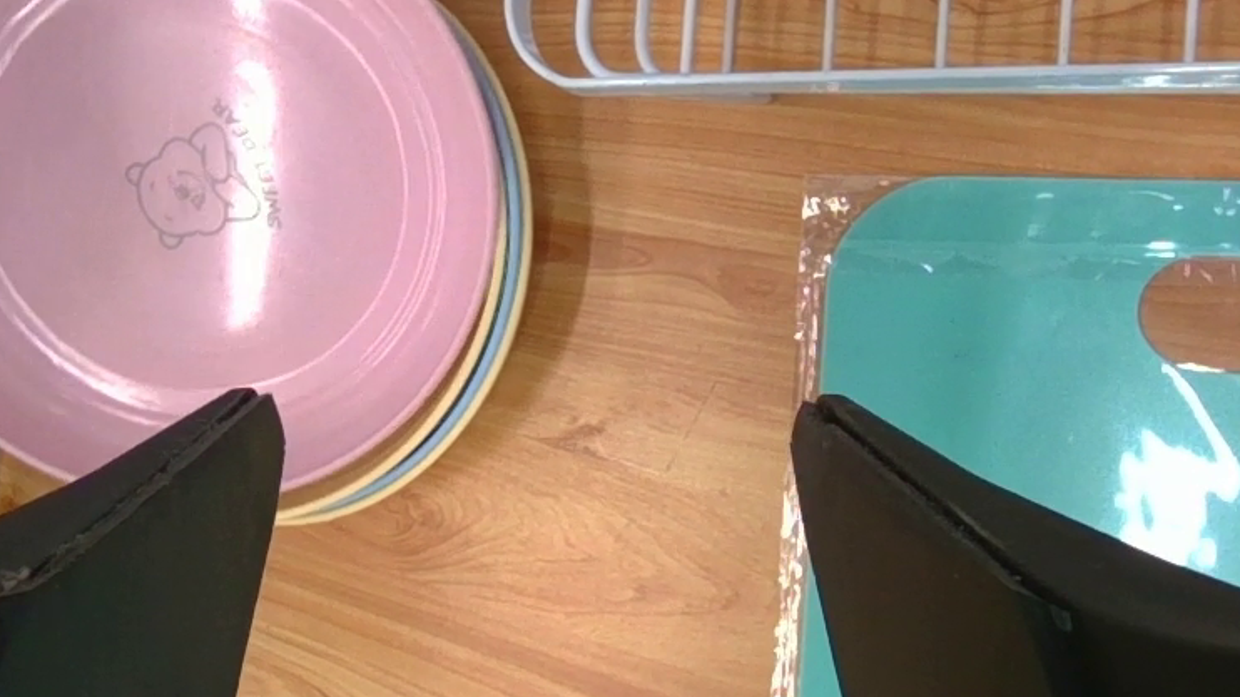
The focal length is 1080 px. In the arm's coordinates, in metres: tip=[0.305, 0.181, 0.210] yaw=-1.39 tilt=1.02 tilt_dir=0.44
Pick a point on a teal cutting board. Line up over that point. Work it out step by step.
Teal cutting board: pixel (1235, 448)
Going straight down, the gripper lands at: (785, 401)
Offset right in the image ≈ 0.118 m
Offset up in the image ≈ -0.014 m
Image right, in the arm's axes = (cos(yaw), sin(yaw)) = (cos(-1.39), sin(-1.39)) = (0.180, -0.984)
Image up, in the arm's axes = (-sin(yaw), cos(yaw)) = (0.984, 0.180)
Move = offset right × image right + offset up × image up = 0.118 × (0.180, -0.984) + (-0.014) × (0.984, 0.180) = (0.007, -0.119) m
New position = tip + move = (0.305, 0.181) + (0.007, -0.119) = (0.312, 0.062) m
Distance to move = √(0.007² + (-0.119)²) = 0.119 m
Lined up already (within 0.02 m)? 0.119 ≥ 0.02, so no
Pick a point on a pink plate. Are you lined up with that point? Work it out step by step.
Pink plate: pixel (179, 174)
Going straight down, the gripper lands at: (785, 401)
Offset right in the image ≈ -0.184 m
Offset up in the image ≈ 0.075 m
Image right, in the arm's axes = (cos(yaw), sin(yaw)) = (cos(-1.39), sin(-1.39)) = (0.180, -0.984)
Image up, in the arm's axes = (-sin(yaw), cos(yaw)) = (0.984, 0.180)
Move = offset right × image right + offset up × image up = -0.184 × (0.180, -0.984) + 0.075 × (0.984, 0.180) = (0.041, 0.195) m
New position = tip + move = (0.305, 0.181) + (0.041, 0.195) = (0.346, 0.376) m
Distance to move = √(0.041² + 0.195²) = 0.199 m
Lined up (within 0.02 m)? 0.199 ≥ 0.02, so no
